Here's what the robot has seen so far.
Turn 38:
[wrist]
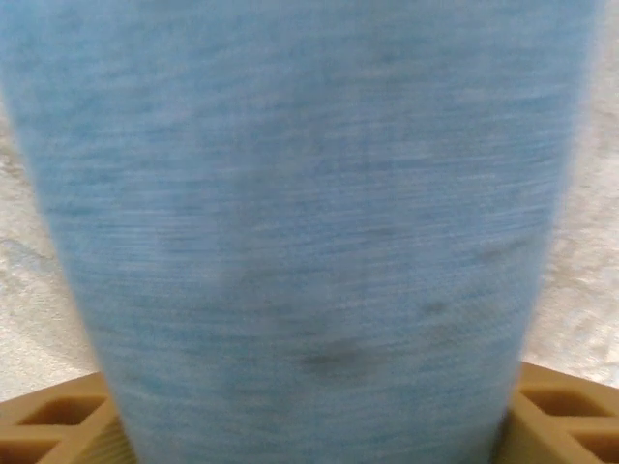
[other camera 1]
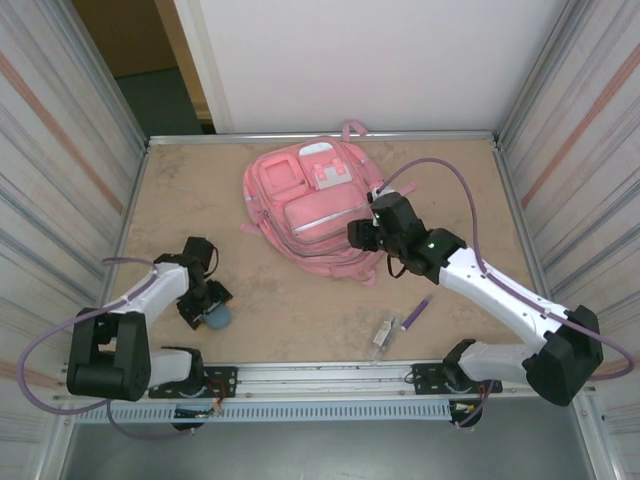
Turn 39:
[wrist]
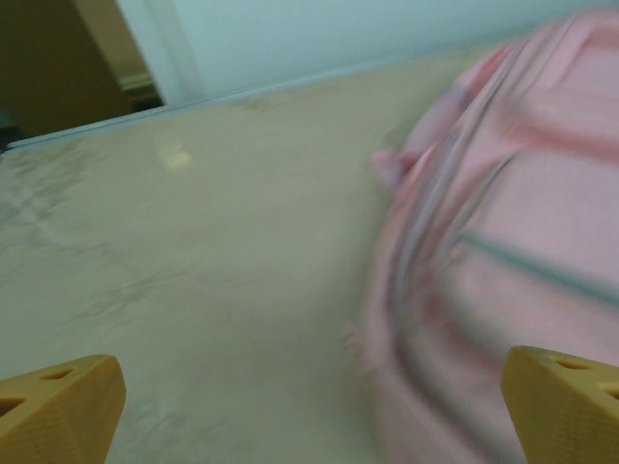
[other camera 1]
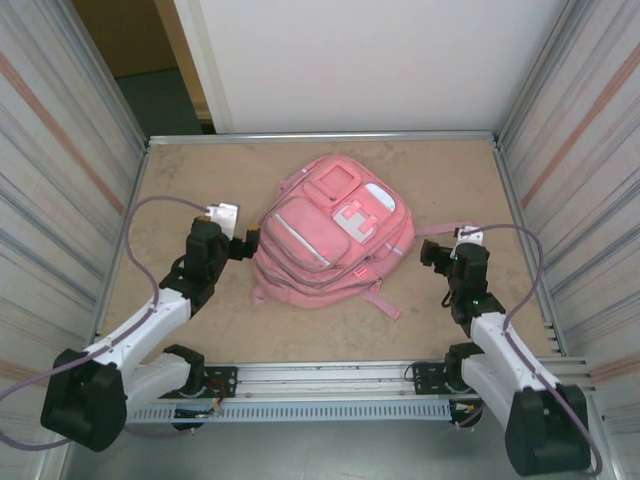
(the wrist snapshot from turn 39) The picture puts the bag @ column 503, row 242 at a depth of 194 millimetres.
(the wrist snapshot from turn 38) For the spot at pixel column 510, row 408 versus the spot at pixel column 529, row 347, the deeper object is the spot at pixel column 529, row 347.
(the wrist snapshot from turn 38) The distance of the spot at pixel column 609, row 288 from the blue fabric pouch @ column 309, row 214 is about 79 millimetres.
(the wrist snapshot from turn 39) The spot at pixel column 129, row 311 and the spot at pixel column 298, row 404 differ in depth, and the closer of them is the spot at pixel column 298, row 404.
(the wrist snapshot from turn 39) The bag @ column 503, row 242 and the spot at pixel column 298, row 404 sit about 154 millimetres from each other.
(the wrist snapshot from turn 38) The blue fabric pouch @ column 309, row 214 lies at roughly 47 millimetres from the camera.
